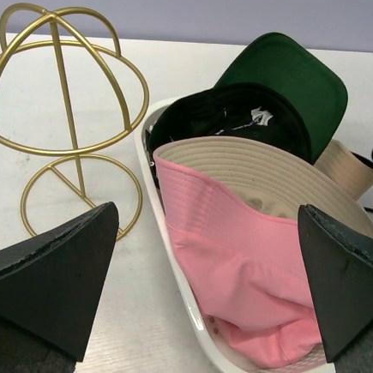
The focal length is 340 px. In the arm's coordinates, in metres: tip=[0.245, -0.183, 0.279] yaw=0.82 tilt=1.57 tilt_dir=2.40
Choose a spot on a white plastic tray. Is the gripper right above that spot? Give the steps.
White plastic tray: at (194, 314)
Spot straight below the gripper: (155, 343)
Gap right in the picture: about 0.025 m
Gap up in the picture: about 0.007 m
Picture right, in the arm's axes = (cos(yaw), sin(yaw)) = (cos(0.82), sin(0.82)) = (0.682, 0.731)
Picture up, in the arm's axes = (-sin(yaw), cos(yaw)) = (-0.731, 0.682)
Move = gap right * picture right + gap up * picture up = 0.025 * (0.682, 0.731) + 0.007 * (-0.731, 0.682) = (0.012, 0.023) m
Goal = tip + move = (0.245, -0.183) + (0.012, 0.023) = (0.257, -0.160) m
Length of the move = sqrt(0.012^2 + 0.023^2) = 0.026 m
Lined up (within 0.02 m)? 0.026 >= 0.02, so no
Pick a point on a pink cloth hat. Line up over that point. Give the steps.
Pink cloth hat: at (244, 270)
Spot straight below the gripper: (155, 343)
Gap right in the picture: about 0.070 m
Gap up in the picture: about 0.051 m
Picture right, in the arm's axes = (cos(yaw), sin(yaw)) = (cos(0.82), sin(0.82)) = (0.682, 0.731)
Picture up, in the arm's axes = (-sin(yaw), cos(yaw)) = (-0.731, 0.682)
Move = gap right * picture right + gap up * picture up = 0.070 * (0.682, 0.731) + 0.051 * (-0.731, 0.682) = (0.010, 0.086) m
Goal = tip + move = (0.245, -0.183) + (0.010, 0.086) = (0.255, -0.097) m
Length of the move = sqrt(0.010^2 + 0.086^2) = 0.087 m
Lined up before moving (within 0.02 m)? 0.087 >= 0.02, so no
